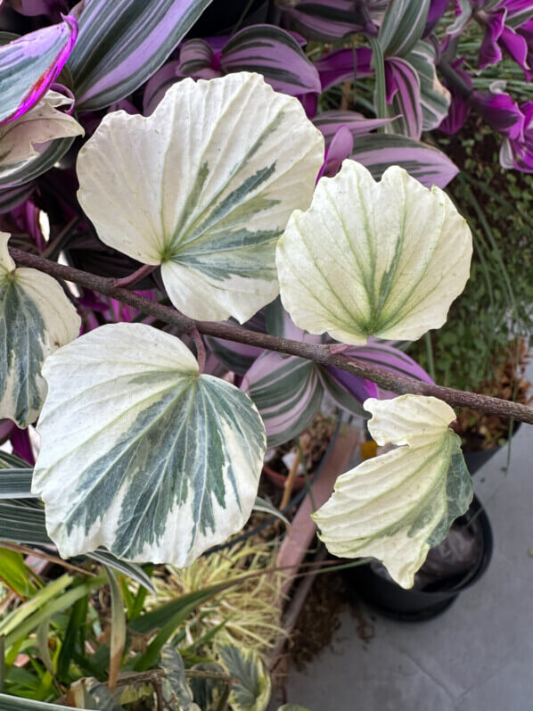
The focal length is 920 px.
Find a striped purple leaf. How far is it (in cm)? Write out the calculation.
Location: (253, 57)
Opposite edges: (180, 52), (315, 68)
Size in the image = √((315 - 180)² + (68 - 52)²) = 136 px
Actual size ≈ 5.3 cm
Distance from the camera = focal length · actual size / size in the image = 920 · 5.3 / 136 = 35.9 cm
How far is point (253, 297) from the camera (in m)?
0.265
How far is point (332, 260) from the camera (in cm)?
24.2
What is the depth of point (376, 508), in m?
0.239
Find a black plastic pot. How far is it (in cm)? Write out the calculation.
Location: (430, 591)
Opposite edges: (372, 606), (491, 543)
Size in the image = √((491 - 372)² + (606 - 543)²) = 135 px
Actual size ≈ 13.2 cm
Distance from the camera = focal length · actual size / size in the image = 920 · 13.2 / 135 = 90.0 cm
